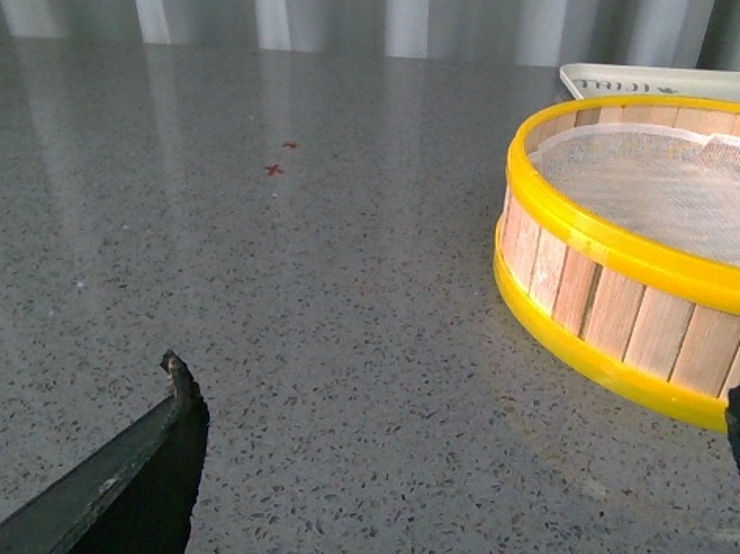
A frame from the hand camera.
[request] Length of the straight line joining the surface at x=711, y=174 and the surface at x=11, y=14?
[reply] about 738 mm
[request] Tell me the distance from the camera to the surface at x=215, y=412.
[reply] about 235 mm
[request] How far back from the lens is the surface at x=576, y=321?
[reply] about 249 mm
